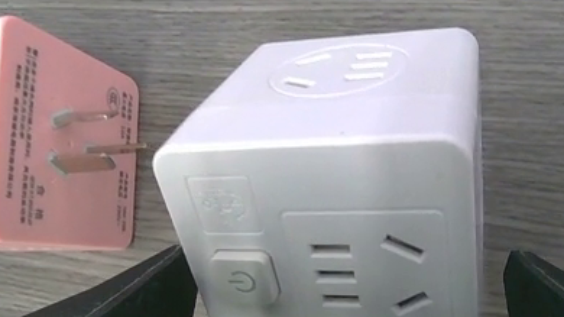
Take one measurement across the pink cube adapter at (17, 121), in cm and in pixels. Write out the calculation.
Actual size: about 6.0 cm
Edge pixels: (17, 18), (17, 248)
Size in pixels = 248 - 18 = 230 px
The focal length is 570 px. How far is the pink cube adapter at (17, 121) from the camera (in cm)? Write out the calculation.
Distance from the camera = focal length * actual size / size in pixels = 570 * 6.0 / 230 = 14.9 cm
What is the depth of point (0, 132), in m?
0.141
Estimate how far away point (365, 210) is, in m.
0.100
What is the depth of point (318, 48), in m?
0.135
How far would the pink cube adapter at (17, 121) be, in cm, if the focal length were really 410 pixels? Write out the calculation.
Distance from the camera = focal length * actual size / size in pixels = 410 * 6.0 / 230 = 10.7 cm
